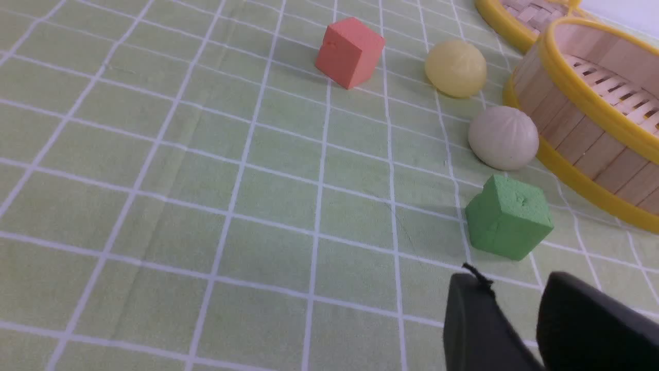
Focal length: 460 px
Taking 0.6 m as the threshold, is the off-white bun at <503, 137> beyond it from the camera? No
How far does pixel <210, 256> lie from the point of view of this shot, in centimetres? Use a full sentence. From where the picture was taken, pixel <210, 256> is about 22.0 cm away.
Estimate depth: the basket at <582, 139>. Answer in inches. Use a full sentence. The depth of the basket at <582, 139> is 13.9 in.
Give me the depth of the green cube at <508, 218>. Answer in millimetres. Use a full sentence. The range from the camera to the green cube at <508, 218> is 266 mm.
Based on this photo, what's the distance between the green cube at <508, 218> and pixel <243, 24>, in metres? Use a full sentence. The distance of the green cube at <508, 218> from pixel <243, 24> is about 0.247 m.
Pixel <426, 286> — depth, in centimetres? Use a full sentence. The camera sees pixel <426, 286> at a depth of 25.2 cm.
